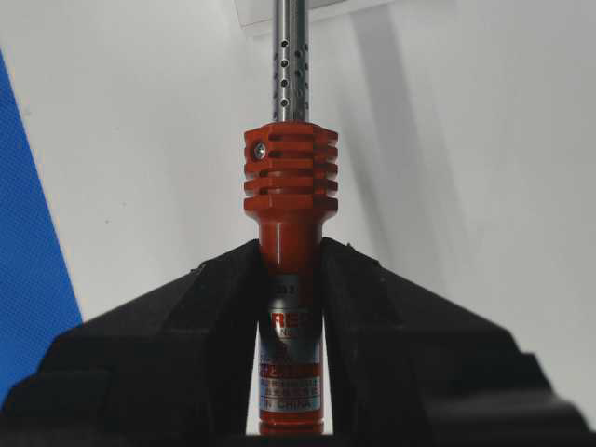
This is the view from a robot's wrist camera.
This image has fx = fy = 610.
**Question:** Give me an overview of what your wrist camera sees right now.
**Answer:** A tool with a red handle and a perforated metal shaft points away from the camera, with dark gripper fingers on either side of its handle. It is above a pale surface, and a strip of blue shows along the left side.

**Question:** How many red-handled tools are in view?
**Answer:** There is one red-handled tool in view.

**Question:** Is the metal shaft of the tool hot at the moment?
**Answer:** I can't tell its temperature from a photo.

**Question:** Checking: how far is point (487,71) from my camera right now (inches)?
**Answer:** 8.0

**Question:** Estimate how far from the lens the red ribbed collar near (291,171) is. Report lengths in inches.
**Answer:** 5.9

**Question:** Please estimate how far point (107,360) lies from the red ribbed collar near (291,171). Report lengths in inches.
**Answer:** 3.2

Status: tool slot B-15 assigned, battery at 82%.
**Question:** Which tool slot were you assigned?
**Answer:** The assigned tool slot is B-15.

